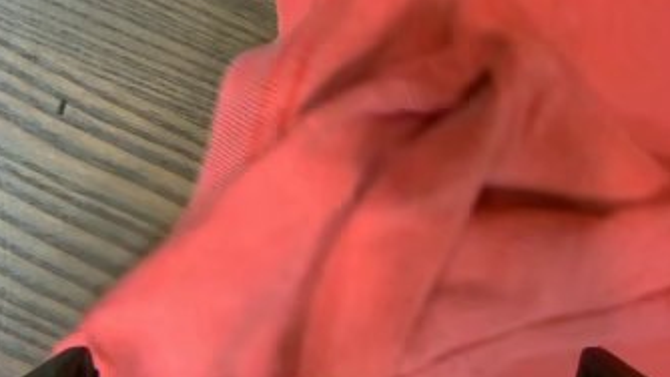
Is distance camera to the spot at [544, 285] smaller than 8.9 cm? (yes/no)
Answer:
No
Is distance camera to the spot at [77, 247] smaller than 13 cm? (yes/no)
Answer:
No
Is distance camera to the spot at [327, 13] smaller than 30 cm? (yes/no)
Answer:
Yes
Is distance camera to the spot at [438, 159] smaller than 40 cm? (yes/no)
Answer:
Yes
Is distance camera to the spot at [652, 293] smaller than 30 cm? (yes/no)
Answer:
Yes
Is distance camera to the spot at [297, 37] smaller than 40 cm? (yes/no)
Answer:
Yes
